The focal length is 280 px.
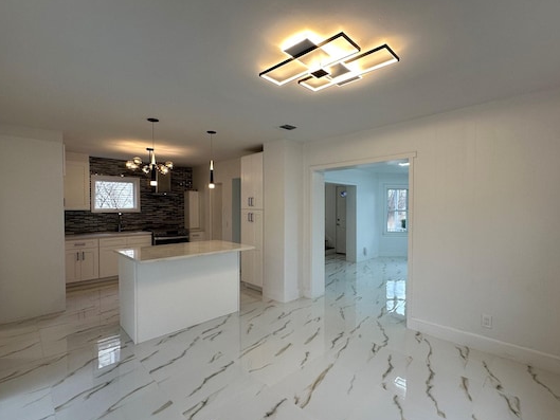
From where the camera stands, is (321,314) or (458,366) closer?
(458,366)

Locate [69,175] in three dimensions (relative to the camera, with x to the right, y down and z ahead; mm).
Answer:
(-3810, -631, 5353)

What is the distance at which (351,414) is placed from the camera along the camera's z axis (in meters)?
1.93

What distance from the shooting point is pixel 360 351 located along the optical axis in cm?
278

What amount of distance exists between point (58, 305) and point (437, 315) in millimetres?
4975

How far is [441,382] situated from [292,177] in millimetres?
3134

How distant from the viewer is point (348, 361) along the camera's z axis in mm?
2611

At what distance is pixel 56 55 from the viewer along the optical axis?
6.72 feet

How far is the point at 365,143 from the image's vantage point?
3720 mm

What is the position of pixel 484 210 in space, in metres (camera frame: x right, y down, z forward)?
(2.09, 0.00, 2.76)

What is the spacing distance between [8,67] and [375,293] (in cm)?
505

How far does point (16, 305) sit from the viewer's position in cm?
379

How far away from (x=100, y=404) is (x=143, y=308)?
43.4 inches

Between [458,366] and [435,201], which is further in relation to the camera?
[435,201]

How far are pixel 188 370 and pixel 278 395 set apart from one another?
886mm

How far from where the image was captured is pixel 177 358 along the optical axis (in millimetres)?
2764

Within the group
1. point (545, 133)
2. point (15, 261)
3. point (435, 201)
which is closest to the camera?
point (545, 133)

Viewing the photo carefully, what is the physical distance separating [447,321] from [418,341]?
1.29 ft

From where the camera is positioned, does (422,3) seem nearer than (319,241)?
Yes

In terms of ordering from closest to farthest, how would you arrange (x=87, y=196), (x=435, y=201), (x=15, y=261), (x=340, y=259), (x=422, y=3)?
1. (x=422, y=3)
2. (x=435, y=201)
3. (x=15, y=261)
4. (x=87, y=196)
5. (x=340, y=259)

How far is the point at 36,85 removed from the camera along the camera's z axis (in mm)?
2554

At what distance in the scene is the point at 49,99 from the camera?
2.89m

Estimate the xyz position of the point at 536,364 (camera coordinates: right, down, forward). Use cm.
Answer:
(236, 142, 243)
